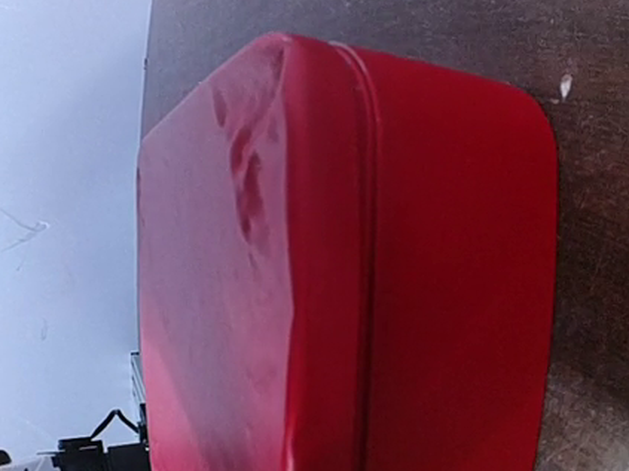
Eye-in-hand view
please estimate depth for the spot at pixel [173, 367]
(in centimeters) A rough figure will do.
16 cm.

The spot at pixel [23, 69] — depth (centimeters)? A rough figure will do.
56 cm.

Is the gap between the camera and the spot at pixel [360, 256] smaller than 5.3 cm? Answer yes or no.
No.

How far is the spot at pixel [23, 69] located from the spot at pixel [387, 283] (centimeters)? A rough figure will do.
66 cm.

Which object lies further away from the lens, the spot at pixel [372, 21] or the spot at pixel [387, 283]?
The spot at pixel [372, 21].

